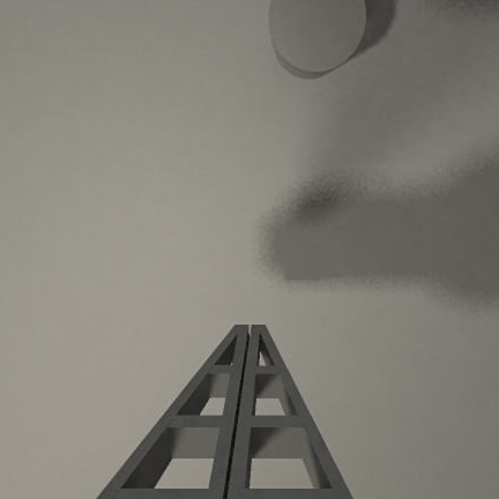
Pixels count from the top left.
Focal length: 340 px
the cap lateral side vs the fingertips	right
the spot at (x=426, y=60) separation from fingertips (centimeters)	10.9
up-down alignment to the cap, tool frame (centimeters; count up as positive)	9.2
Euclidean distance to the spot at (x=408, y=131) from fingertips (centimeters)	8.9
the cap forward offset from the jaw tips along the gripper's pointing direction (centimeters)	0.7
